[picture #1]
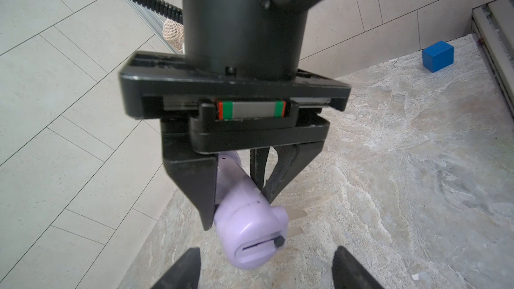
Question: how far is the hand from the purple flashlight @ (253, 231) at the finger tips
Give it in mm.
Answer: 14mm

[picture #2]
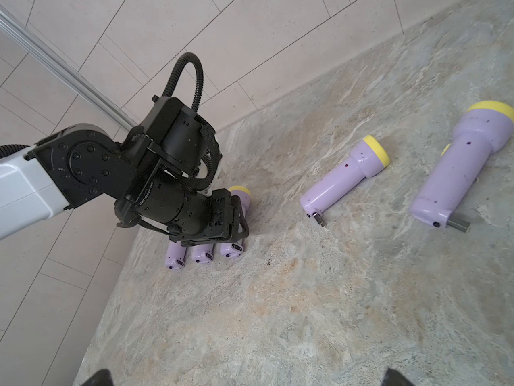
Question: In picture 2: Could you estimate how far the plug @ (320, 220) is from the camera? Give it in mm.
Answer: 382mm

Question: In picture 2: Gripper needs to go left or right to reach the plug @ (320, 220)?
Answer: right

